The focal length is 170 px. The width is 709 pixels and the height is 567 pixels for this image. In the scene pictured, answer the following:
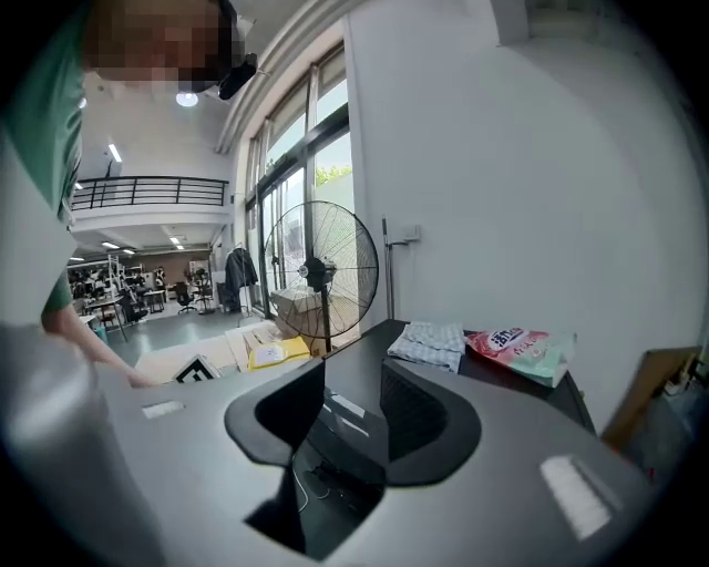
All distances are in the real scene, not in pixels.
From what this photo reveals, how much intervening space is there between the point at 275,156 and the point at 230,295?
9.395 feet

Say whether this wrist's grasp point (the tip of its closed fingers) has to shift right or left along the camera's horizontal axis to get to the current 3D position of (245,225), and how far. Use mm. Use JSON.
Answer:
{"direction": "left", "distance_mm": 2219}

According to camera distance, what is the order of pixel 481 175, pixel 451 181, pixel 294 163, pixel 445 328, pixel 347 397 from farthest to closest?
pixel 294 163
pixel 451 181
pixel 481 175
pixel 445 328
pixel 347 397

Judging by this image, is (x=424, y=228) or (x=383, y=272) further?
(x=383, y=272)

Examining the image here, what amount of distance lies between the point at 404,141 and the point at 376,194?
0.346 meters

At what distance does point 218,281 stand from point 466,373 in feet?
14.690

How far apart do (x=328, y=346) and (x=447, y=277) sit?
79.9cm

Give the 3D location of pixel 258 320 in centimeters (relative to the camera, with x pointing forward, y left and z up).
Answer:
(282.7, 173.0, -81.0)

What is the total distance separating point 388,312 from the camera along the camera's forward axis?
0.870m

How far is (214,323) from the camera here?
2.623 metres

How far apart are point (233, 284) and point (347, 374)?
300.5 cm

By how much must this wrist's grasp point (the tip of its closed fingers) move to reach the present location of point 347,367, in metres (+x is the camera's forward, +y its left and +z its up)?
(0.262, 0.004, -0.160)

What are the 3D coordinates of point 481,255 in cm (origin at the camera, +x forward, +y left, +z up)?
(60.8, -55.1, 9.3)

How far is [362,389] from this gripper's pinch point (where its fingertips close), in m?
0.247

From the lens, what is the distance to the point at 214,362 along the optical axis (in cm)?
149.2

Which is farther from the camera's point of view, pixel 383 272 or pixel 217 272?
pixel 217 272

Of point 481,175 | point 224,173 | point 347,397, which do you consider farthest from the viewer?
point 224,173

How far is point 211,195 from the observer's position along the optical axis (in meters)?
3.076

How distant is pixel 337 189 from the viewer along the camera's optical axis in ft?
4.982

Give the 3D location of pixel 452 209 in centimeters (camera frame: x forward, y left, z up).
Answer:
(66.4, -45.5, 30.5)

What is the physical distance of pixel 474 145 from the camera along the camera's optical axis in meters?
0.537

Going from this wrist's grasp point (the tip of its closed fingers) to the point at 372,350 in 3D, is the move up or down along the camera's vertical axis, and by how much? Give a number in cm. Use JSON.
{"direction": "down", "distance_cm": 15.0}

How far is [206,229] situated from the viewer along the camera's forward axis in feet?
11.516

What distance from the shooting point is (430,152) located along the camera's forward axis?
2.226 ft

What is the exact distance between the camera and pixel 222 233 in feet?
12.243

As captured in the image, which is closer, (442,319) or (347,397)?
(347,397)

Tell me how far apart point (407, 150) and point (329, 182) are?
102.3cm
